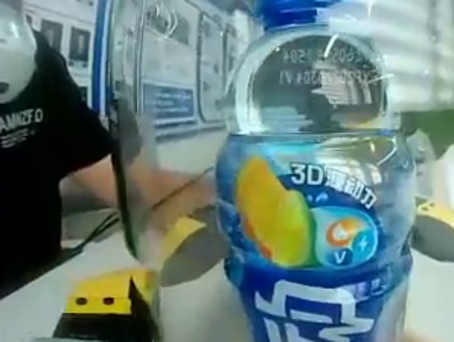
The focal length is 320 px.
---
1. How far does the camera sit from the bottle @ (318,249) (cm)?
Somewhere near 8.0 cm.
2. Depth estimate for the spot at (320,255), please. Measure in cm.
Roughly 8.0 cm from the viewpoint.
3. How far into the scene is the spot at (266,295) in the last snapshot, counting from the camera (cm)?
Approximately 9.2 cm.
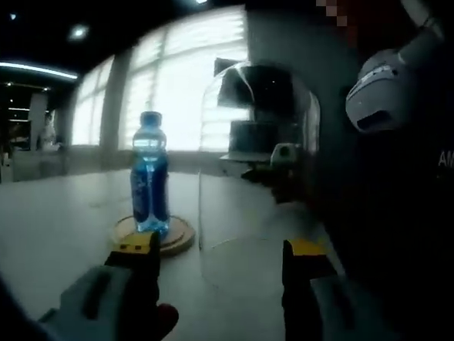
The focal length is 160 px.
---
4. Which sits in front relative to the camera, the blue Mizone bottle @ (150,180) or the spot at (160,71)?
Closer: the blue Mizone bottle @ (150,180)
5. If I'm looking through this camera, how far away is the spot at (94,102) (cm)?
Maybe 213.6 cm.
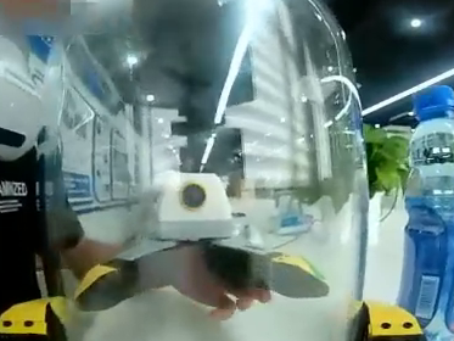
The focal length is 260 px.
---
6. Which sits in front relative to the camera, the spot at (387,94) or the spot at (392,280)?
The spot at (392,280) is nearer the lens.
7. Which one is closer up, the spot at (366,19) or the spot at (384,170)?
The spot at (384,170) is closer.
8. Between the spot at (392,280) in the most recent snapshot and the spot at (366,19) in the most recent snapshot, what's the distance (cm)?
That's roughly 306.7 cm.
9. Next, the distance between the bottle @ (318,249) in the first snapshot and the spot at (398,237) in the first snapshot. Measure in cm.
They're about 2.5 cm apart.
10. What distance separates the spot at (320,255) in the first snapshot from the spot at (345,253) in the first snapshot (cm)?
It comes to 0.6 cm.
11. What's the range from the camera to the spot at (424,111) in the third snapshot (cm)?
Depth: 15.1 cm.
